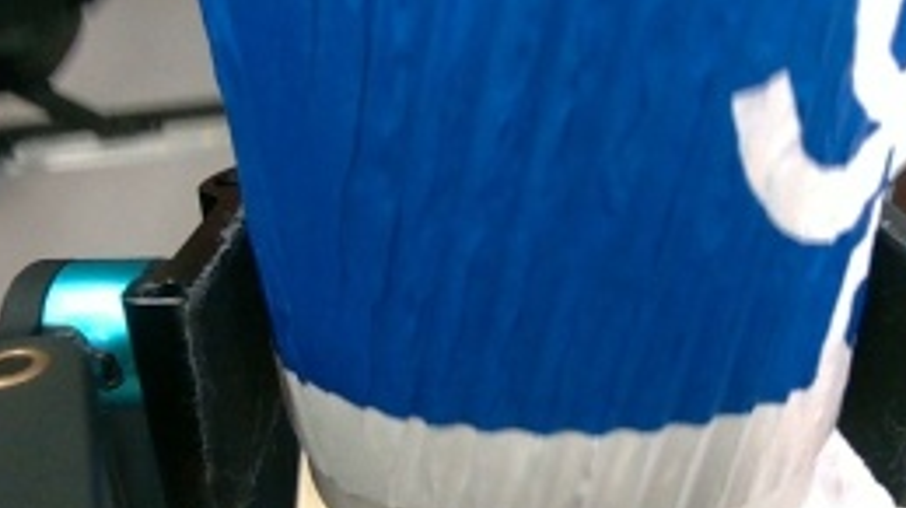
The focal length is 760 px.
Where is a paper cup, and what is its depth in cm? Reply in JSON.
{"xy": [561, 29], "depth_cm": 5.4}
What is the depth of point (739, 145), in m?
0.059
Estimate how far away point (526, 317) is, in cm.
6.7
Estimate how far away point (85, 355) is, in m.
0.073
